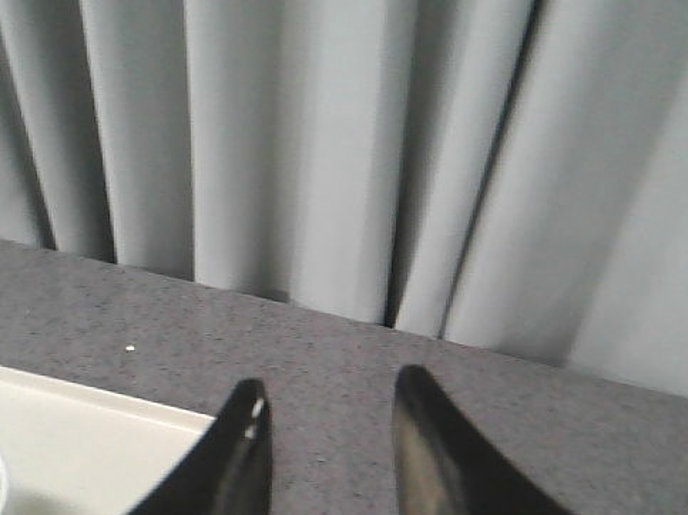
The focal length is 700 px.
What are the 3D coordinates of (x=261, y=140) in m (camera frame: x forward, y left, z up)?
(0.597, 0.071, 0.101)

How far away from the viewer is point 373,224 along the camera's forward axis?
0.585 m

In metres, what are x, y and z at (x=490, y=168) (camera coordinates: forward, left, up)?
(0.551, -0.115, 0.070)

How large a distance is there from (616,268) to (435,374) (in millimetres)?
178

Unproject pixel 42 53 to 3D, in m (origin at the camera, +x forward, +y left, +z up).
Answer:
(0.582, 0.254, 0.172)

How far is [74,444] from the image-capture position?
50.5 cm

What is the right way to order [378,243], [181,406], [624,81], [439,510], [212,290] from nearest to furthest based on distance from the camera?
[439,510], [624,81], [181,406], [378,243], [212,290]

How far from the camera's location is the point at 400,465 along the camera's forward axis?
110mm

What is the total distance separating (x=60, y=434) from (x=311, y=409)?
0.609ft

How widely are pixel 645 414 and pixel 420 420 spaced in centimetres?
55.5

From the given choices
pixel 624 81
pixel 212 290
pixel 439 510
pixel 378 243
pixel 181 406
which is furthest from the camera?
pixel 212 290

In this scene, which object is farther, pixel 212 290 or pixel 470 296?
pixel 212 290

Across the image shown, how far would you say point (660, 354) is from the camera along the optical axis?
615 mm

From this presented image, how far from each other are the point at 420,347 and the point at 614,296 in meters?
0.172

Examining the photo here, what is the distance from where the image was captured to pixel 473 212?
0.577 metres

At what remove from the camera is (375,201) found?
57.1 centimetres

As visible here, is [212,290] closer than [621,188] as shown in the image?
No

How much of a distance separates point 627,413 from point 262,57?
41.2 centimetres

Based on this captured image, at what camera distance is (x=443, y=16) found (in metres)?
0.510

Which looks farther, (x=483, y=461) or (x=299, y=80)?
(x=299, y=80)

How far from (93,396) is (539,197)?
37.2 centimetres

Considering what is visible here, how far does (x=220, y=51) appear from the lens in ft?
1.751

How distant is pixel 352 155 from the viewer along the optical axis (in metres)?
0.555
